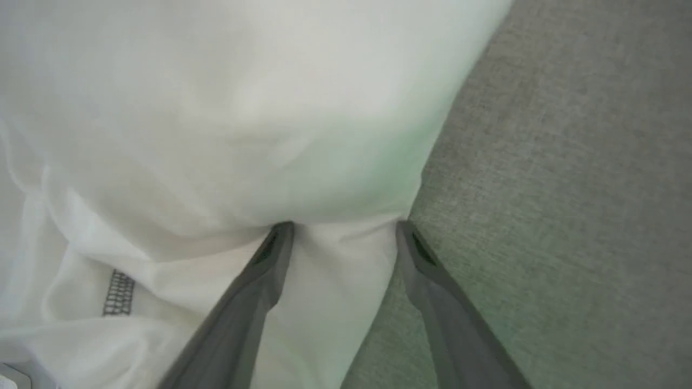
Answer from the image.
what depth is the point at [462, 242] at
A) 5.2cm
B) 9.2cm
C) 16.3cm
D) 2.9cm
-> B) 9.2cm
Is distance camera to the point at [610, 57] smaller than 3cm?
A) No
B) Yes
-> A) No
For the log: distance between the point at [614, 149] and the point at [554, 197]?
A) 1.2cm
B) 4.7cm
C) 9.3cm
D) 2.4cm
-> D) 2.4cm
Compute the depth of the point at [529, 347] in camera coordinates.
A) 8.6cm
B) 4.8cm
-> A) 8.6cm
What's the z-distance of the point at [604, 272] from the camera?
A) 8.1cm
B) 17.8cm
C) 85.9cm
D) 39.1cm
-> A) 8.1cm
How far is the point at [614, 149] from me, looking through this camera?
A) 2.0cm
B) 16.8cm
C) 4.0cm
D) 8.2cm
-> D) 8.2cm
